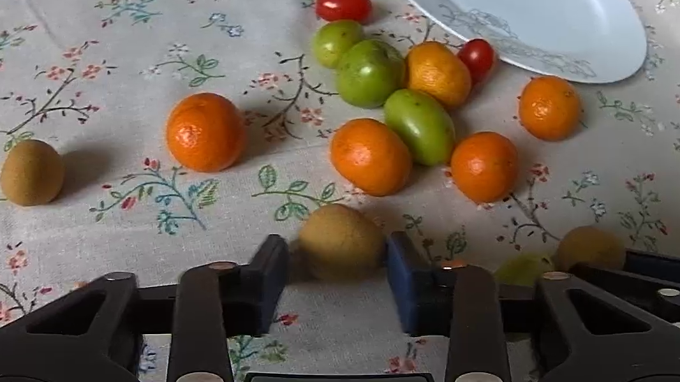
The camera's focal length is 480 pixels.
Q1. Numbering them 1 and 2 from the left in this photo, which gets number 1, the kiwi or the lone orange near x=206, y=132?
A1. The lone orange.

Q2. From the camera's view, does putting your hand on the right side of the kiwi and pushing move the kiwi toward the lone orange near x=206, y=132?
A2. Yes.

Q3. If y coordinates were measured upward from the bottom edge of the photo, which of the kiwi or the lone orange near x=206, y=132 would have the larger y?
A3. The lone orange.

